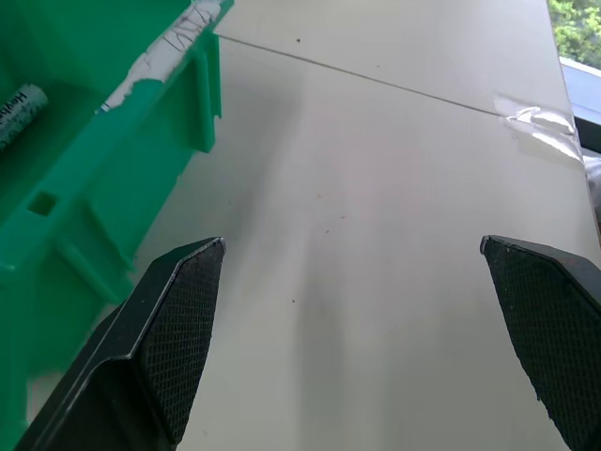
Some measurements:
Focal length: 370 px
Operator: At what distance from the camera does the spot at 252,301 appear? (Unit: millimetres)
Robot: 168 millimetres, roughly.
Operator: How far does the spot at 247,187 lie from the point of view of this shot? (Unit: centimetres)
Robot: The camera is 20.0 centimetres from the spot at 247,187.
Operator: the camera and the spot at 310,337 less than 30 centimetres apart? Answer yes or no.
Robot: yes
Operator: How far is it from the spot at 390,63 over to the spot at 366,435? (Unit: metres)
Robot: Just about 0.257 metres.
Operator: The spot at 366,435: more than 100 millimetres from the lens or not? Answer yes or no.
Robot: yes
